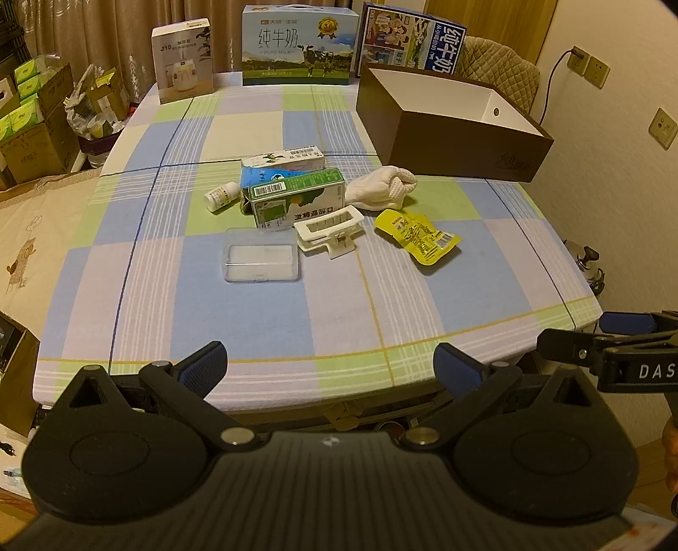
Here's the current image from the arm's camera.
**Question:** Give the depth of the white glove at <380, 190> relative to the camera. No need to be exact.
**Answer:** From the viewpoint of this photo, the white glove at <380, 190> is 40cm away.

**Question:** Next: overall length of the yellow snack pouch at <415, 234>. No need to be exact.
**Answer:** At its longest, the yellow snack pouch at <415, 234> measures roughly 10cm.

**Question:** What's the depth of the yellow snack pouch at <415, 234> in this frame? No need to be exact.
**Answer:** The z-distance from the camera to the yellow snack pouch at <415, 234> is 40cm.

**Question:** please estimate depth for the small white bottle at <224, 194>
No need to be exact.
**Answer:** Relative to the camera, the small white bottle at <224, 194> sits at a depth of 40cm.

